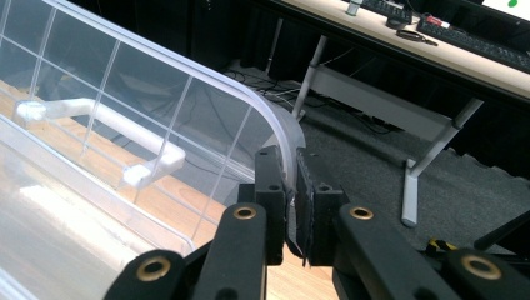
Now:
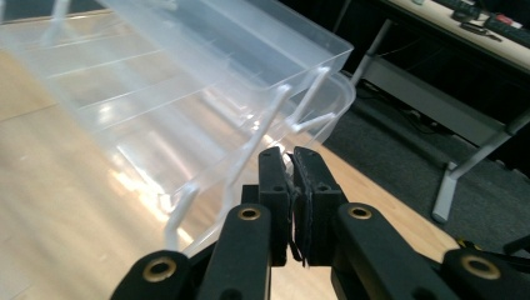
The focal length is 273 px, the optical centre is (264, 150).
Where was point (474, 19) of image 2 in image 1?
[408, 24]
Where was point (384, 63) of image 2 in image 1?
[328, 71]
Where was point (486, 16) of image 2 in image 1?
[418, 19]
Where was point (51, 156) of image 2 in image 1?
out of view
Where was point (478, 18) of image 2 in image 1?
[411, 22]
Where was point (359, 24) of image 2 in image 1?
[298, 33]
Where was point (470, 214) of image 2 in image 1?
[436, 210]
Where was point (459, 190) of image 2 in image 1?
[421, 187]
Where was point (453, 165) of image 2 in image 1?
[412, 162]
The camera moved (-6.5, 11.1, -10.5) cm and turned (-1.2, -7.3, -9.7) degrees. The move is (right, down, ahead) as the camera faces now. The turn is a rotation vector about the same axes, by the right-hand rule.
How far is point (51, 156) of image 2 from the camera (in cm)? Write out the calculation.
Match in image 1: out of view, so can't triangulate
Estimated depth ≈ 32.4 cm
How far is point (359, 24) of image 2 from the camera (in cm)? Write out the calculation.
Match in image 1: (298, 33)
Lens distortion: small
Without the rotation = (298, 33) rotated by (1.2, 7.3, 9.7) degrees = (355, 33)
Disparity in y = 33 - 24 = 9 px, too small to triangulate
Estimated depth ≈ 179.4 cm
